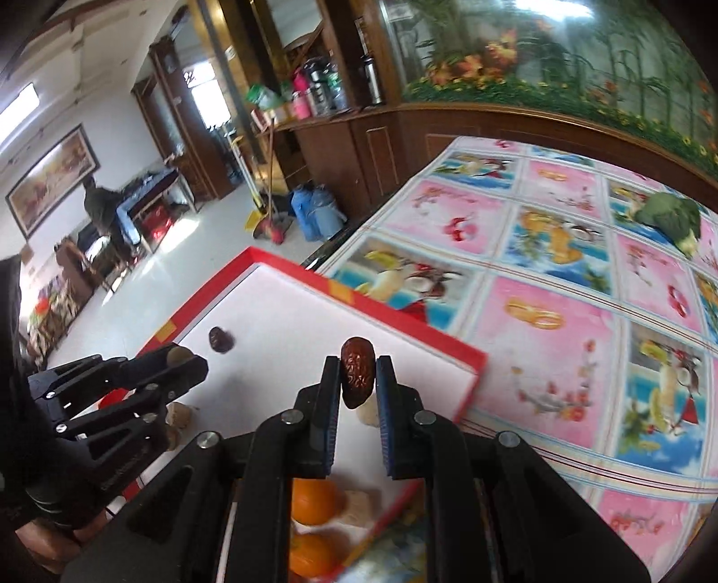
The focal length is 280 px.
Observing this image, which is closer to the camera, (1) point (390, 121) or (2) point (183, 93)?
(1) point (390, 121)

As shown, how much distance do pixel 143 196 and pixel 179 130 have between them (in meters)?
0.955

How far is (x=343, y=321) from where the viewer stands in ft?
0.741

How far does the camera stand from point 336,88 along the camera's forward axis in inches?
48.92

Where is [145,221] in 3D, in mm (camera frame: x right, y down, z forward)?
(-2859, -1013, 2857)

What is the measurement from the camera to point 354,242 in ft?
0.983

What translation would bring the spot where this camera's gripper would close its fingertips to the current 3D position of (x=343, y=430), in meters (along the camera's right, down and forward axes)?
(-0.009, 0.051, 0.036)

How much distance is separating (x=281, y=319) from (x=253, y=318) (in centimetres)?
3.1

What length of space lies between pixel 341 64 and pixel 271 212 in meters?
1.138

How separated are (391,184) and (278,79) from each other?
3.992 ft

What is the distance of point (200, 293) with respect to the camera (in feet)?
0.839

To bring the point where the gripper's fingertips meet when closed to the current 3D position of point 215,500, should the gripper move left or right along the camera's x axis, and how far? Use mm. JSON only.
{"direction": "left", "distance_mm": 34}

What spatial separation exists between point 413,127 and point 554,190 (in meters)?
1.060

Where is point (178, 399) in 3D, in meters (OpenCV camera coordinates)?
(-0.158, 0.093, 0.198)

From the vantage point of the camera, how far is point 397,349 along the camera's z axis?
199mm

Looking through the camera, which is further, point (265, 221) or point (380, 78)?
point (265, 221)

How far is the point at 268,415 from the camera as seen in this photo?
0.589 feet

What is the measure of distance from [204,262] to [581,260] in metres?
2.359

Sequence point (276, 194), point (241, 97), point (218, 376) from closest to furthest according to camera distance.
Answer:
point (218, 376), point (241, 97), point (276, 194)

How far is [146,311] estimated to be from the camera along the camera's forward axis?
5.992 feet

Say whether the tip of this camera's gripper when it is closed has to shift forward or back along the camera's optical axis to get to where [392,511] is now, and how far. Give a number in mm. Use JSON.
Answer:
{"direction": "back", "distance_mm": 20}

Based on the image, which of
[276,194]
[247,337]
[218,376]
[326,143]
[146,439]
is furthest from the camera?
[276,194]

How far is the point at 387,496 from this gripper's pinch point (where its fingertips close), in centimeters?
8.4

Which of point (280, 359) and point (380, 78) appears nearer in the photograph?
point (280, 359)

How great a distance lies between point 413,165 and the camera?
4.294 ft

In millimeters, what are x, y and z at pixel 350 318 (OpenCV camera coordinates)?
(-5, 19, 226)

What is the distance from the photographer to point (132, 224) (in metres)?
2.340
